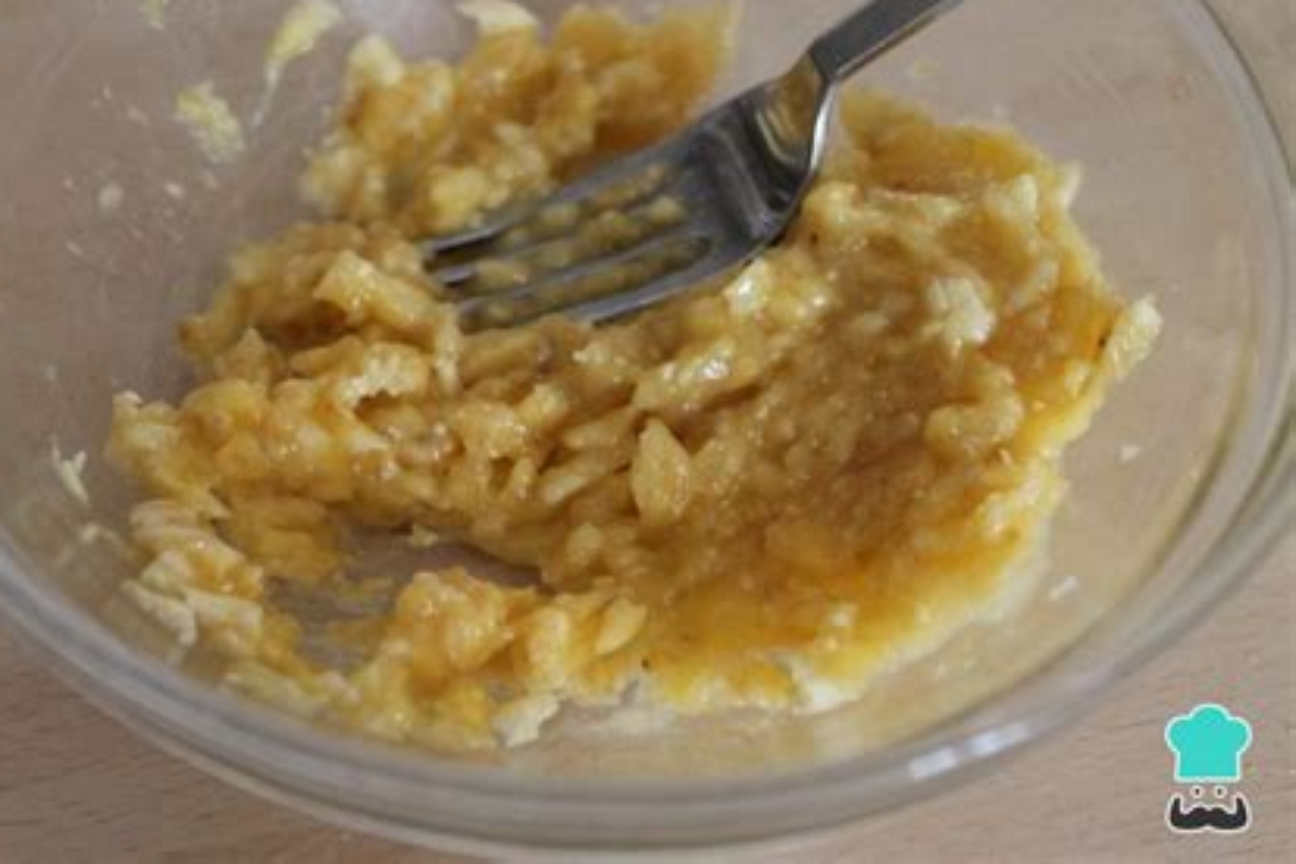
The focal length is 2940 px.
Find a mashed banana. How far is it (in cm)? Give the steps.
Position in the image: (627, 433)
Opposite edges: (129, 471), (1153, 330)
Apparent size = √((1153 − 129)² + (471 − 330)²) = 1034 px
True size ≈ 15.0 cm
Distance from the camera = focal length × true size ÷ apparent size = 2940 × 15.0 ÷ 1034 = 42.6 cm
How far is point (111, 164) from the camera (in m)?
0.462
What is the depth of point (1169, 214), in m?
0.450
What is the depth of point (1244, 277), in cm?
43.6
